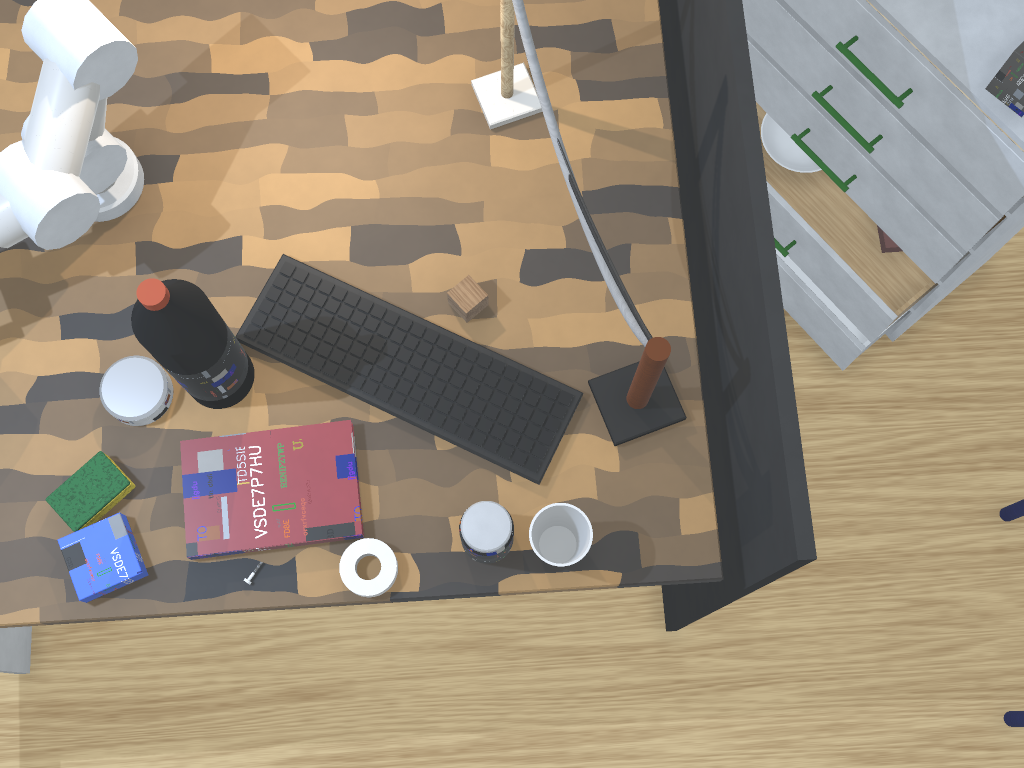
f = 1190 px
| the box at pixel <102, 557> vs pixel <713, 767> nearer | box at pixel <102, 557> |
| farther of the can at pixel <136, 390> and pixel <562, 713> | pixel <562, 713> |
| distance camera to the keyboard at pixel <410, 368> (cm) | 151 |
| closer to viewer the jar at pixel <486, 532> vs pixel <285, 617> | jar at pixel <486, 532> |
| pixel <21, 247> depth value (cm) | 157 |
